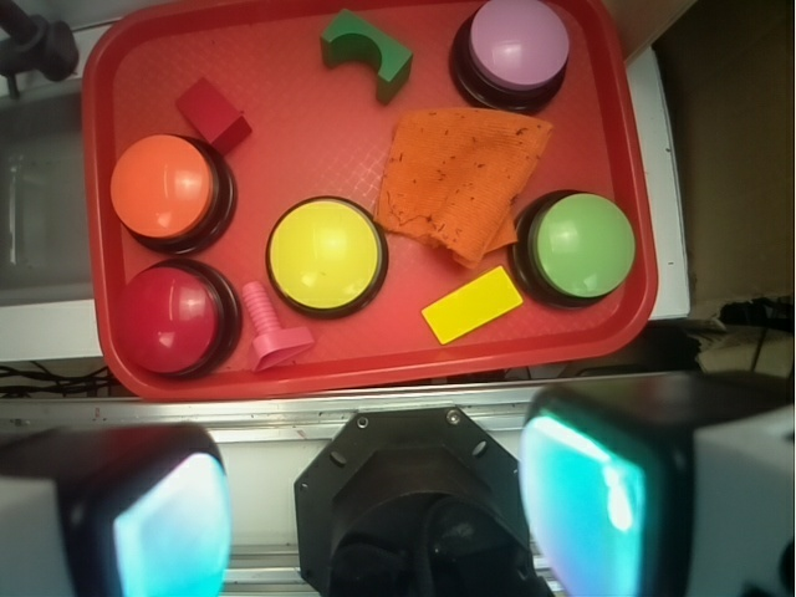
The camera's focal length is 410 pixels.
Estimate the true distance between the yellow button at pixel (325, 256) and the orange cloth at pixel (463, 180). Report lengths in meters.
about 0.105 meters
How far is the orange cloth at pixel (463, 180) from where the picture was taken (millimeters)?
about 272 millimeters
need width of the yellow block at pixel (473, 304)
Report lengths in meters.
about 0.031 meters
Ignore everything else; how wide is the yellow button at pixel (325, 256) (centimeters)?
about 8.2 centimeters
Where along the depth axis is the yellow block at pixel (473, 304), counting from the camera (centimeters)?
about 28.9 centimeters
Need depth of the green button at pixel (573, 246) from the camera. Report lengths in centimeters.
about 27.2 centimeters
